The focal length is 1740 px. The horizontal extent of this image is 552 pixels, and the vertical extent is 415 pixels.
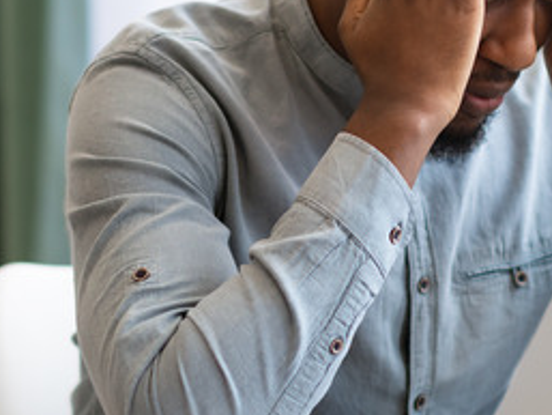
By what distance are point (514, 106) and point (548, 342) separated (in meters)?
1.12

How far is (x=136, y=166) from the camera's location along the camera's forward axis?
4.80ft

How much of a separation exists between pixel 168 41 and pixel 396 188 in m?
0.30

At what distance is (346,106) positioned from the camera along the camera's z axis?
5.40 feet

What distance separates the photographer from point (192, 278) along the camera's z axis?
1391 mm

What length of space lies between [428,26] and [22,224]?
172 centimetres

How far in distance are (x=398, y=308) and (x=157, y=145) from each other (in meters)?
0.30

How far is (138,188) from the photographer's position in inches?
57.0

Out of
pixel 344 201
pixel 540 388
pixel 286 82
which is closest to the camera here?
pixel 344 201

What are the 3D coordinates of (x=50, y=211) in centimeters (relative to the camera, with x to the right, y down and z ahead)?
(-38, 1, 301)

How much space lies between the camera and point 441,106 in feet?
4.69

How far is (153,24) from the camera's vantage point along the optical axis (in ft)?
5.33

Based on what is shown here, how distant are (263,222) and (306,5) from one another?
0.21 meters

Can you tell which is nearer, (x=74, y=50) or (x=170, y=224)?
(x=170, y=224)

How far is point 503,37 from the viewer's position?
150 cm

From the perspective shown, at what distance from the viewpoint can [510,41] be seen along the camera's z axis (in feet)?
4.92

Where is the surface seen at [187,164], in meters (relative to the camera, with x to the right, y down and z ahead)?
(-0.07, -0.04, 1.51)

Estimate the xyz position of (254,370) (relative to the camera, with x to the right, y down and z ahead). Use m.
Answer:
(-0.02, 0.12, 1.32)

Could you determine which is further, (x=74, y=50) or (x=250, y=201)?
(x=74, y=50)

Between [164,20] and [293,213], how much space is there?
0.36 m

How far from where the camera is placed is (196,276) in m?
1.39

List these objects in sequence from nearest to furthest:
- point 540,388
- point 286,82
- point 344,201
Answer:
point 344,201, point 286,82, point 540,388
